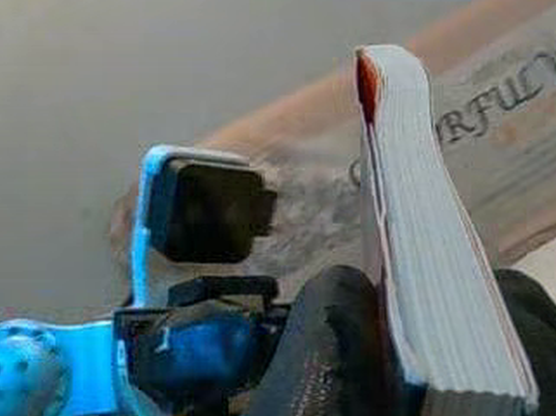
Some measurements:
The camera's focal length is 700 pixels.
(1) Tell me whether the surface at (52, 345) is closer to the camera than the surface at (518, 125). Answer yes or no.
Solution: yes
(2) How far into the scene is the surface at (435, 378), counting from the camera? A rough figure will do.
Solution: approximately 6 cm
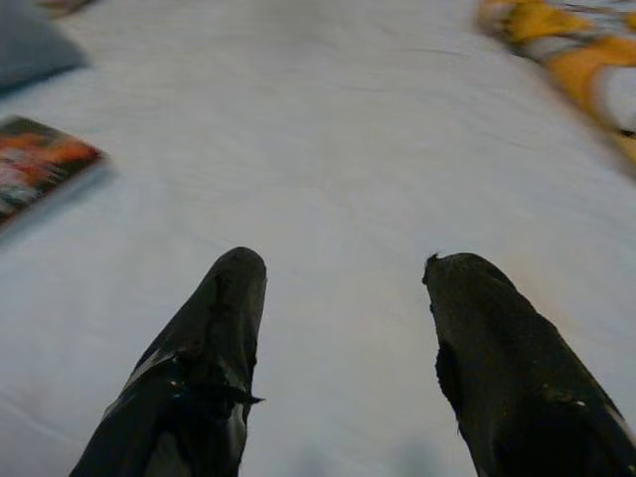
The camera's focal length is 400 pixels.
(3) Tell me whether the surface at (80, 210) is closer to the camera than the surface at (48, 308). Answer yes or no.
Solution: no
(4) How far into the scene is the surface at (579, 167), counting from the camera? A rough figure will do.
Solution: approximately 35 cm
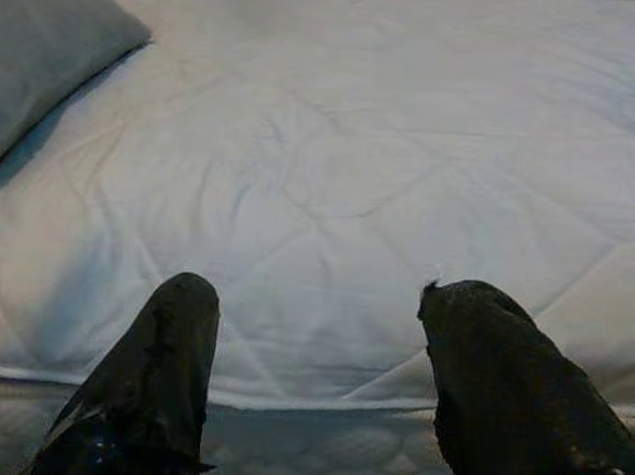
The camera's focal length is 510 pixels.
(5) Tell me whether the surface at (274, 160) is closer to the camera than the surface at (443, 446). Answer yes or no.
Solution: no
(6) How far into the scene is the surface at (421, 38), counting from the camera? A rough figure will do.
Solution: approximately 52 cm
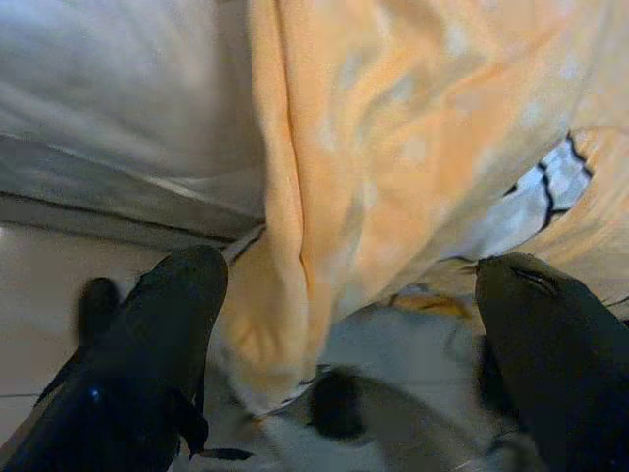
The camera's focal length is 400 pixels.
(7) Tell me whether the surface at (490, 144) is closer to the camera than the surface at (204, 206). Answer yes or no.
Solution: yes
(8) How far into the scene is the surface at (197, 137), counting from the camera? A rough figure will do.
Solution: approximately 19 cm
